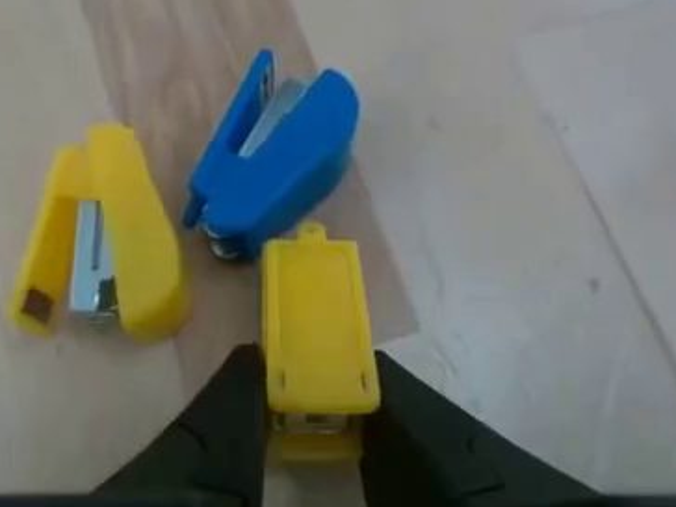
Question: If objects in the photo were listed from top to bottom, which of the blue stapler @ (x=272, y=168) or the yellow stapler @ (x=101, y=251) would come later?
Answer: the yellow stapler

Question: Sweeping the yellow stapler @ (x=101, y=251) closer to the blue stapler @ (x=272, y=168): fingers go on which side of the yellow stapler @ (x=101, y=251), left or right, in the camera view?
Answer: left

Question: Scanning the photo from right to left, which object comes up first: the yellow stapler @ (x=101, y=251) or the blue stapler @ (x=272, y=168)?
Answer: the blue stapler

